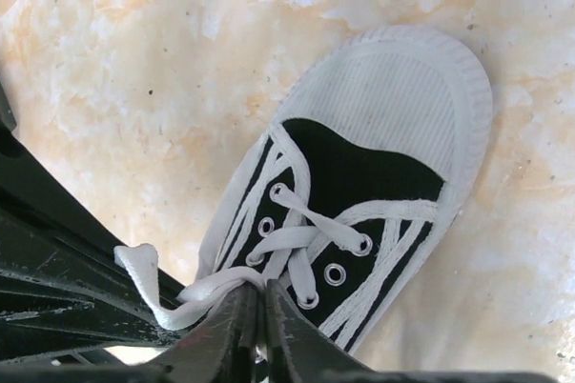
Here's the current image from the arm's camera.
The shoe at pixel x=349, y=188 — how far ahead of the fingertips along the approach axis? Answer in a sentence.
The axial distance from the jaws to the shoe is 3.6 centimetres.
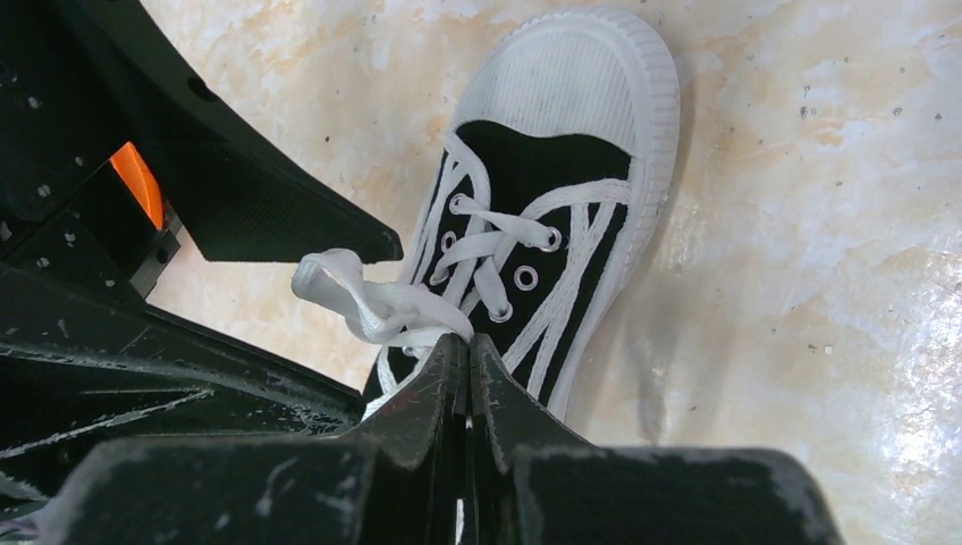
The shoe — how far ahead of the fingertips along the approach axis? Answer in a sentence.
The axial distance from the jaws to the shoe is 4.4 centimetres.
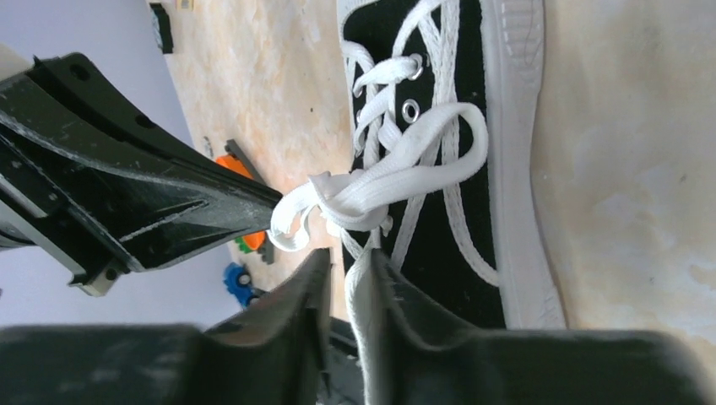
The sneaker — how far ahead of the fingertips along the approach axis? Answer in a sentence.
The axial distance from the jaws to the sneaker is 3.4 centimetres.
